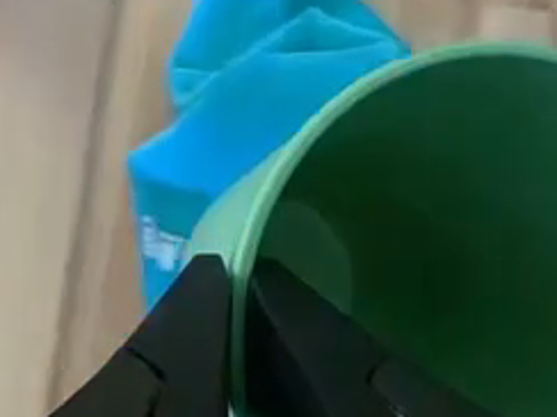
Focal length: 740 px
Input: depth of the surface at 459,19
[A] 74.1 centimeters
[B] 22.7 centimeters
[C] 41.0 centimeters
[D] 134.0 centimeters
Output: [C]
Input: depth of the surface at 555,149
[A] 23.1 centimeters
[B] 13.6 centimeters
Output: [B]
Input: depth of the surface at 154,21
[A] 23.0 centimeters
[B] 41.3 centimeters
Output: [B]
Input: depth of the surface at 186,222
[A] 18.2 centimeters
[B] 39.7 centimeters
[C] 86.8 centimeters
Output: [B]
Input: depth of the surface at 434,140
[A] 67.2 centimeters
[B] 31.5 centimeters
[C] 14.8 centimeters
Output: [C]
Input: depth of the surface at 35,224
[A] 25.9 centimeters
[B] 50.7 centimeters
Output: [A]
